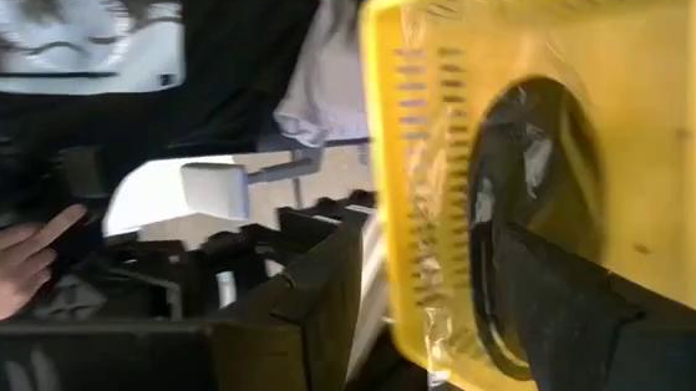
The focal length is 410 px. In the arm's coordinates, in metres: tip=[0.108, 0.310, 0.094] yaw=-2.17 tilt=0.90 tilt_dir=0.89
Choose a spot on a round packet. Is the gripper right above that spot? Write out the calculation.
Round packet: pixel (518, 212)
Spot straight below the gripper: (527, 200)
Error right in the picture ≈ -0.002 m
Error up in the picture ≈ -0.004 m
Picture right, in the arm's axes = (cos(yaw), sin(yaw)) = (cos(-2.17), sin(-2.17)) = (-0.564, -0.826)
Picture up, in the arm's axes = (-sin(yaw), cos(yaw)) = (0.826, -0.564)
Move = error right · picture right + error up · picture up = -0.002 · (-0.564, -0.826) + (-0.004) · (0.826, -0.564) = (-0.002, 0.004) m
Goal = tip + move = (0.108, 0.310) + (-0.002, 0.004) = (0.106, 0.314) m
Length of the move = √((-0.002)² + 0.004²) = 0.004 m
Lined up (within 0.02 m)? 0.004 < 0.02, so yes
